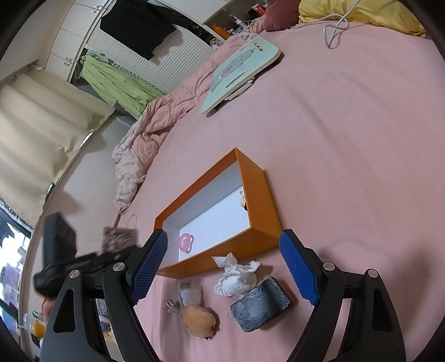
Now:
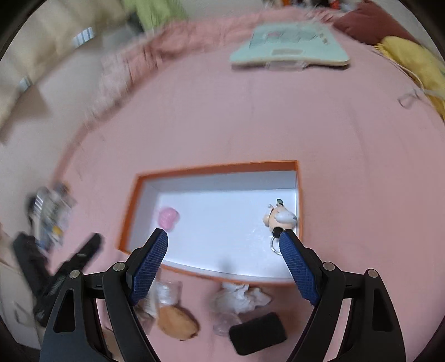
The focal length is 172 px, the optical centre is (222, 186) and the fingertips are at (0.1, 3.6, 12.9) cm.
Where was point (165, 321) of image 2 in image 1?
[187, 318]
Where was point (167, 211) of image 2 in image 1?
[183, 236]
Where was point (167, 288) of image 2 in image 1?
[190, 293]
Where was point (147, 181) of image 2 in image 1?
[164, 221]
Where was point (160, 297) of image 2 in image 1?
[184, 301]
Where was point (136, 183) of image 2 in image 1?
[156, 224]
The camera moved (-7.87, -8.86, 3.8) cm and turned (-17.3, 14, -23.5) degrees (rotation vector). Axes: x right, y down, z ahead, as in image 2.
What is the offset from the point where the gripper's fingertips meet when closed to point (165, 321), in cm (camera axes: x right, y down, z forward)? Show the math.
Match in image 1: (187, 318)
Lens distortion: too large to triangulate
Depth by eye ≈ 15.5 cm
Right of the camera ≈ -7.0 cm
Down from the camera ≈ 16.8 cm
From the fingertips = (right, down, depth) − fingertips = (-7.0, 16.8, 15.5) − (0.1, 3.6, 12.9) = (-7.1, 13.2, 2.6) cm
Between the fingers? no
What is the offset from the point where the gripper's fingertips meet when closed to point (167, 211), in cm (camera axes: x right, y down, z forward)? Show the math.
Match in image 1: (183, 236)
Lens distortion: small
Without the rotation = (183, 236) rotated by (17.3, -14, 23.5) degrees = (130, 156)
Shift in y = 156 − 211 = -55 px
Pixels from centre = 156 − 186 = -30 px
Depth = (focal length × move down − pixels from centre × move ahead) / shift = (172 × (-8.86) − (-30) × 3.8) / (-55) = (-1523.92 − (-114)) / (-55) = -1409.92 / (-55) = 25.6 cm
Right of the camera ≈ -8.5 cm
Down from the camera ≈ 3.9 cm
From the fingertips = (right, down, depth) − fingertips = (-8.5, 3.9, 25.6) − (0.1, 3.6, 12.9) = (-8.6, 0.3, 12.7) cm
Between the fingers? no
